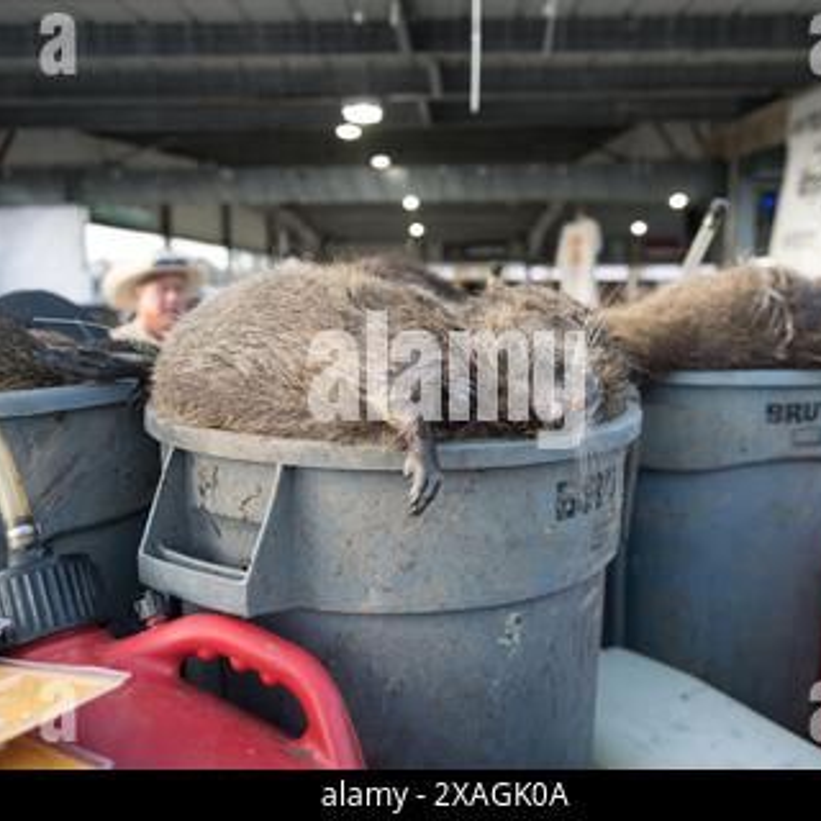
the person wearing hat at (152, 296) depth (meters): 3.3
the gray plastic trash can at (411, 583) camera depth (meters): 1.2
viewer distance to the straw hat at (150, 270) (meters): 3.4
the spot at pixel (493, 388) depth value (meters): 1.2
the red plastic container at (193, 711) vs the spot at pixel (683, 522) closest: red plastic container at (193, 711)
camera-to-spot at pixel (732, 334) distance (meters): 1.9
the spot at pixel (365, 427) distance from lens (meters): 1.2
distance from the gray plastic trash can at (411, 583) to the spot at pixel (732, 334) (meters): 0.9
